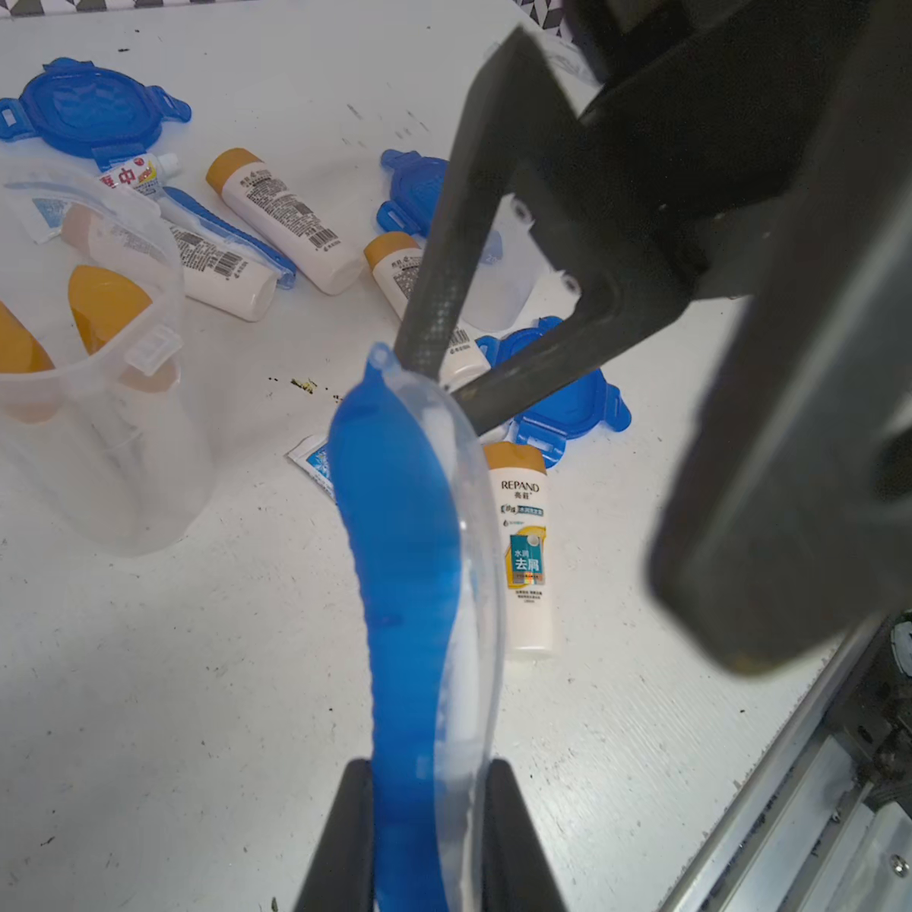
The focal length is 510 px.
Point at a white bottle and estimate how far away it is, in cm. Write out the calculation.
Pixel: (260, 197)
Edge pixels: (217, 156), (350, 285)
Apparent size = √((350 − 217)² + (285 − 156)²) = 185 px
Physical size ≈ 12.8 cm
Distance from the camera = focal length × physical size / apparent size = 510 × 12.8 / 185 = 35.3 cm
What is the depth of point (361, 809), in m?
0.07
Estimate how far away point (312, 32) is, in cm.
48.9
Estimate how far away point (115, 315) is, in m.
0.17
